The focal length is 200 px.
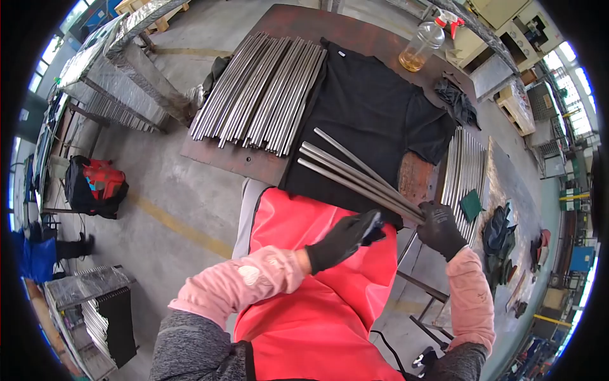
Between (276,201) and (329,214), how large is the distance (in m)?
0.141

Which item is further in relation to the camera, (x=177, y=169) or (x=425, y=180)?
(x=177, y=169)

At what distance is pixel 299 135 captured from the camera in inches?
17.13

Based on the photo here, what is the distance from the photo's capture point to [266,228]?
46.0 centimetres

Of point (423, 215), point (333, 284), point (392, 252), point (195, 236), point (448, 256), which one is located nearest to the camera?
point (448, 256)

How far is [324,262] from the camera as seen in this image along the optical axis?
0.988ft

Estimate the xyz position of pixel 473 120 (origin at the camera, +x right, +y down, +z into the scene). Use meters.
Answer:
(0.615, -0.269, 0.488)

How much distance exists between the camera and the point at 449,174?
0.454 meters

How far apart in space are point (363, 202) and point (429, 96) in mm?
415

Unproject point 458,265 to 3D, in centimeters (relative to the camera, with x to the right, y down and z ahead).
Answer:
(27.8, 13.4, 26.1)

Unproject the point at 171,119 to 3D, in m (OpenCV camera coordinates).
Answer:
(-0.979, -0.520, 1.063)

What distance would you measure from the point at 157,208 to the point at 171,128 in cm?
58.9

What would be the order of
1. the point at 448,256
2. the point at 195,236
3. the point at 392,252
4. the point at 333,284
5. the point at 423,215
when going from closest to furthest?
the point at 448,256, the point at 423,215, the point at 333,284, the point at 392,252, the point at 195,236

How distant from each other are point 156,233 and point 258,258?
47.70 inches

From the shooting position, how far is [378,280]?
0.445 m

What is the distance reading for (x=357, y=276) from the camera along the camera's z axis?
0.447 meters

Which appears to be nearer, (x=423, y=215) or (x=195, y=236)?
(x=423, y=215)

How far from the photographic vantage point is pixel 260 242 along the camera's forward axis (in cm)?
44.8

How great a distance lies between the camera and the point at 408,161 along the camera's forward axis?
0.454 m

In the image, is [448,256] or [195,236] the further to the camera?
[195,236]

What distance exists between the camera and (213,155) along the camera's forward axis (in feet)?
1.381

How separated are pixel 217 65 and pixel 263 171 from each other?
1.084 feet

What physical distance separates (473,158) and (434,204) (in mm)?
314
